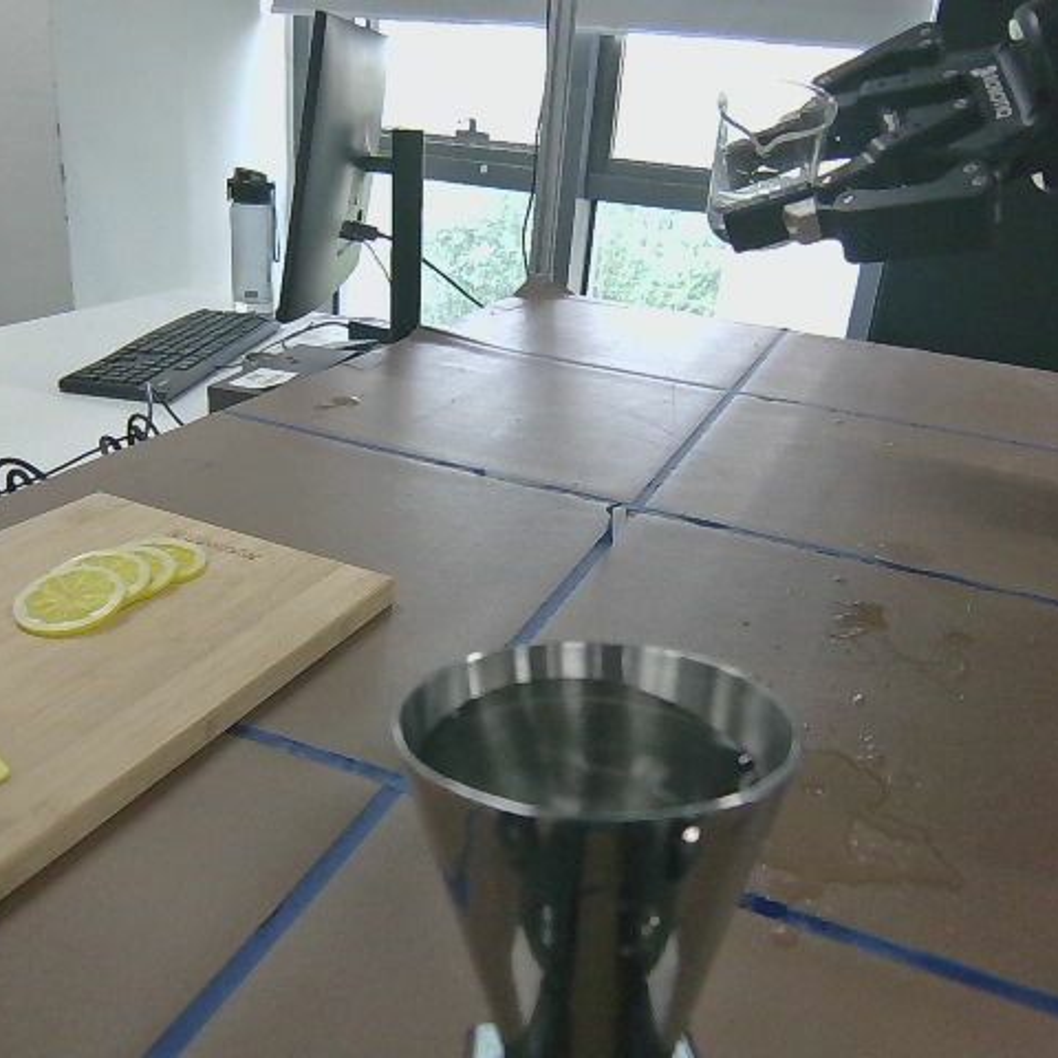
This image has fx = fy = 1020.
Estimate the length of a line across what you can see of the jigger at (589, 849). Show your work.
Physical span ~ 3.6 cm
Endpoints: (433, 849), (759, 849)
Apparent span = 759 - 433 = 326 px
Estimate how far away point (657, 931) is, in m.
0.111
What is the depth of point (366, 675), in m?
0.559
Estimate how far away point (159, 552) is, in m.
0.616
